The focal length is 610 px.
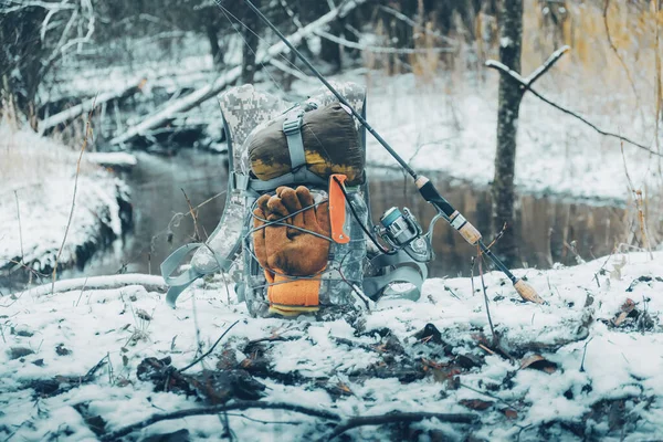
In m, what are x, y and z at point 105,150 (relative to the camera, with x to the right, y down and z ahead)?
(-5.07, -1.57, 13.68)

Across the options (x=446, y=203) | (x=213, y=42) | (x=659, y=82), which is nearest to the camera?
(x=446, y=203)

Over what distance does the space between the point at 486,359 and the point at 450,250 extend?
5.29 metres

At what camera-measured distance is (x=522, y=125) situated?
1162 centimetres

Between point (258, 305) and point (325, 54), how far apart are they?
1646 centimetres

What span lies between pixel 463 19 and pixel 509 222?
11484mm

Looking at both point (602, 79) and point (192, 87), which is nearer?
point (602, 79)

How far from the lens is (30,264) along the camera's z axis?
5.99 meters

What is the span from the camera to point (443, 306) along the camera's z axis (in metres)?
2.71

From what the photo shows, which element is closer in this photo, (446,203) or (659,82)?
(446,203)

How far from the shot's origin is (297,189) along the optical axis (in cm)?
251

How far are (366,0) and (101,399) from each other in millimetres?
15699

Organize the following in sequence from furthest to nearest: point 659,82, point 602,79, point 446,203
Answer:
1. point 602,79
2. point 659,82
3. point 446,203

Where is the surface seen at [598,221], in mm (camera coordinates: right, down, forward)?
(3437, 7, 7855)

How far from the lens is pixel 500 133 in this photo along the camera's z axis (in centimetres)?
568

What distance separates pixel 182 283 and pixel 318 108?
1081mm

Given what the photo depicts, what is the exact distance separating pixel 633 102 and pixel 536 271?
295 inches

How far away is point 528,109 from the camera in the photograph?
12055mm

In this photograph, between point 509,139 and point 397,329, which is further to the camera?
point 509,139

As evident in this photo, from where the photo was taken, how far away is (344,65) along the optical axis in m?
18.2

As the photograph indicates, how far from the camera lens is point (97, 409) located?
1.84 meters

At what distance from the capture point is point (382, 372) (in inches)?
79.7

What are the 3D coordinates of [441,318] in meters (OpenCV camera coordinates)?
(0.42, 0.38, 2.35)
